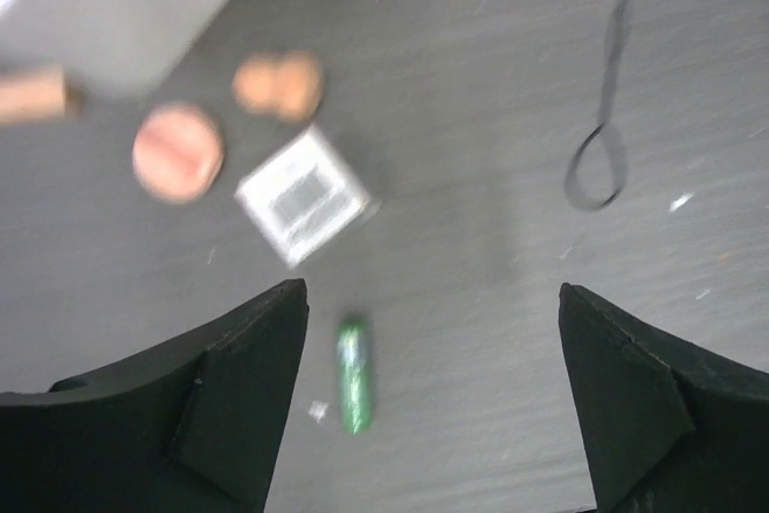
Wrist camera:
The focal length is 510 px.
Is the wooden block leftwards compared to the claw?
Yep.
